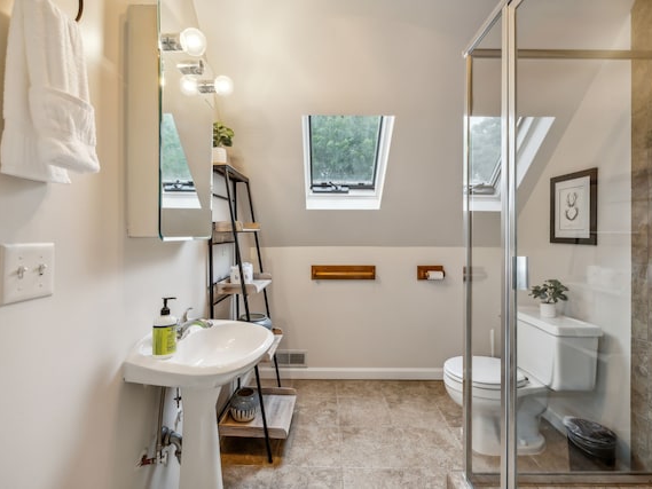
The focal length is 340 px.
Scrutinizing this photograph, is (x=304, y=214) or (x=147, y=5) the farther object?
(x=304, y=214)

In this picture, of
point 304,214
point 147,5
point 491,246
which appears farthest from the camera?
point 304,214

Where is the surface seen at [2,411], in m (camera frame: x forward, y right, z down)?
(0.69, -0.66, 0.34)

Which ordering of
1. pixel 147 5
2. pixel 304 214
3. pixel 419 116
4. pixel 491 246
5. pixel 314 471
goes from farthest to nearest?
pixel 304 214 → pixel 419 116 → pixel 314 471 → pixel 491 246 → pixel 147 5

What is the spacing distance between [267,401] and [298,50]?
215 centimetres

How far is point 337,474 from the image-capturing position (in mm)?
1711

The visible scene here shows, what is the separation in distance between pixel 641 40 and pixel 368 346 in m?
2.43

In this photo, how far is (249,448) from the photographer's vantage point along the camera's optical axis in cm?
192

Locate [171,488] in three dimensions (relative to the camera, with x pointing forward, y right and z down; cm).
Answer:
(145, -66, 104)

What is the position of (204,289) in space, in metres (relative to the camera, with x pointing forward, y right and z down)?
(1.91, -0.69, 0.25)

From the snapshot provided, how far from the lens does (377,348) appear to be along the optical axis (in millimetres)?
2851

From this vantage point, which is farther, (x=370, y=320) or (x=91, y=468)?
(x=370, y=320)

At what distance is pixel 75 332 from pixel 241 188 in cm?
178

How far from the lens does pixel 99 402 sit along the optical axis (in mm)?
996

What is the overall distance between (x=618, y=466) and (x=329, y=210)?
2.11m

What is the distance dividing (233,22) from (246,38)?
0.32 feet

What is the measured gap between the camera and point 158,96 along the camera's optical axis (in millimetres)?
1144

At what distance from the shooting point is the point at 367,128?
8.08 ft

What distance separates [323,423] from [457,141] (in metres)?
2.05

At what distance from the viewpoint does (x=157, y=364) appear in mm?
1096

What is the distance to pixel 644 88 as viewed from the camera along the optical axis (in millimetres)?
1392

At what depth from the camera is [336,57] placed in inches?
75.4
